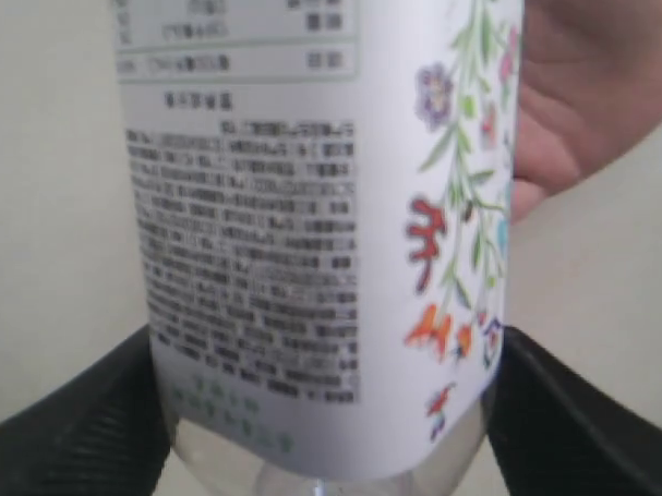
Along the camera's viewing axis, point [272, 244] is 7.6 cm out.
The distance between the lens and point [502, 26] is 8.3 cm.
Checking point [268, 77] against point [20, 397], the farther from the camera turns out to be point [20, 397].
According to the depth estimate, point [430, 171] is 7.5 cm from the camera.
